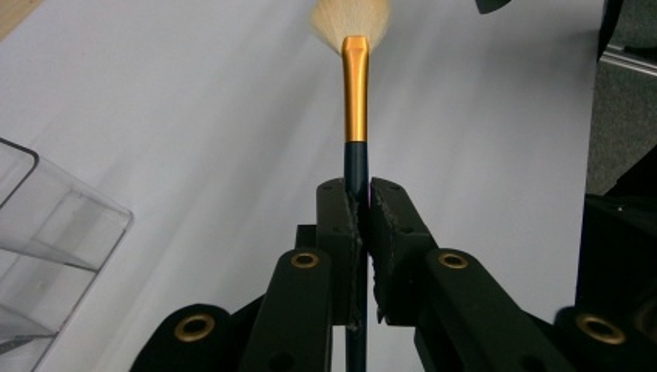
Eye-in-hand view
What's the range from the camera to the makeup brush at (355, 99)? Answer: 9.0 centimeters.
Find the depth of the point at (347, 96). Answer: The camera is 9.1 centimeters from the point at (347, 96).
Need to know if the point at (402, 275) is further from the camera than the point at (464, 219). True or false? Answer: false
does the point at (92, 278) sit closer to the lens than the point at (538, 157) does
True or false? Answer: true
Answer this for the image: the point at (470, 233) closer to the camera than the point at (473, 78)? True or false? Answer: true
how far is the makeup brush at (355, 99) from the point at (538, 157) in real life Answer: Best guess: 22.2 centimeters.
